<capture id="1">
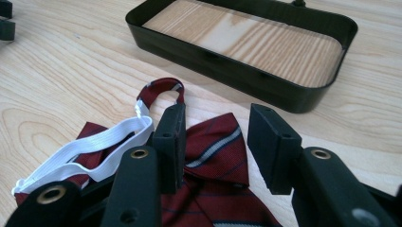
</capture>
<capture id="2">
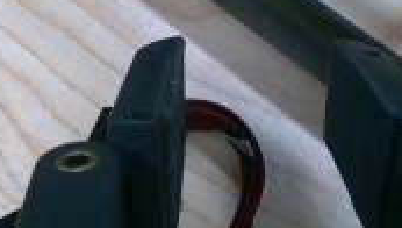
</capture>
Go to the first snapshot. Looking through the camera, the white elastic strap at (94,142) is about 13.0 centimetres away.
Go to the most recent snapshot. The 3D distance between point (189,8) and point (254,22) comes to 2.1 centimetres.
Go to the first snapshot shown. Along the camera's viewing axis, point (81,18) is 27.5 centimetres out.
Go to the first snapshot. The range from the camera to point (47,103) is 19.0 centimetres.
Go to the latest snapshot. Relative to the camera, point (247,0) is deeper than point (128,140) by 5.5 centimetres.
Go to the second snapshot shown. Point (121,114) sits 7.5 centimetres from the camera.
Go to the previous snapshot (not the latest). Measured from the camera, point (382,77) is 17.3 centimetres away.
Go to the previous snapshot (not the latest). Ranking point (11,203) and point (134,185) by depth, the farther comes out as point (11,203).
